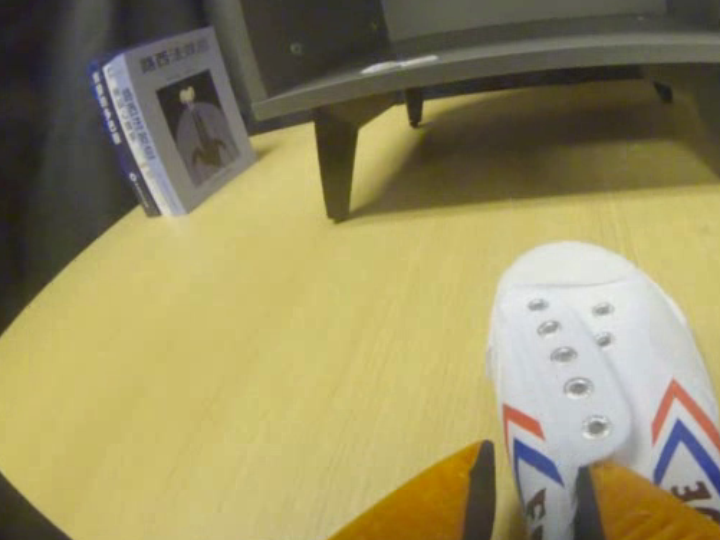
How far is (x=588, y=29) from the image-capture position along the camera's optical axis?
0.316 m

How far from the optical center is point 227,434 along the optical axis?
0.253 meters

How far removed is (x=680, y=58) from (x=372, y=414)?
30.2 cm

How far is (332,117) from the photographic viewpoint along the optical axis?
36.7 cm

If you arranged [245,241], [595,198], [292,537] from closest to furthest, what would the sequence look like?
1. [292,537]
2. [595,198]
3. [245,241]

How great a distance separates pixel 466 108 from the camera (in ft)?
1.982

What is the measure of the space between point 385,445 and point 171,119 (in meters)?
0.518

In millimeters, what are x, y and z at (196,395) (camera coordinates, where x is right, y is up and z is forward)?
(-115, -90, 290)

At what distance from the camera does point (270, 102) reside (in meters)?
0.332

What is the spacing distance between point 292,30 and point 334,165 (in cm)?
14.2

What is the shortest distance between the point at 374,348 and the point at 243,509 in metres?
0.130

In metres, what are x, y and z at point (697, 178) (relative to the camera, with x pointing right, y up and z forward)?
(0.268, 0.090, 0.305)

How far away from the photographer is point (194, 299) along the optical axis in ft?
1.290

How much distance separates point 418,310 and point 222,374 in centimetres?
14.0

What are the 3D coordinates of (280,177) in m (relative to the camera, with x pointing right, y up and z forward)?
(-0.106, 0.129, 0.585)

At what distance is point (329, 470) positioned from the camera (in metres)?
0.211

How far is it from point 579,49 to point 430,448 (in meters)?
0.277

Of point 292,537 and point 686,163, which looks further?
point 686,163

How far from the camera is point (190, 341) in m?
0.343

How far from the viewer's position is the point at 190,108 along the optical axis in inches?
22.17

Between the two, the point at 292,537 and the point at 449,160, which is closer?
the point at 292,537

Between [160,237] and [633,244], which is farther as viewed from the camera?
[160,237]

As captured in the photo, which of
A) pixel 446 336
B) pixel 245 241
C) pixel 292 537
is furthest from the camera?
pixel 245 241
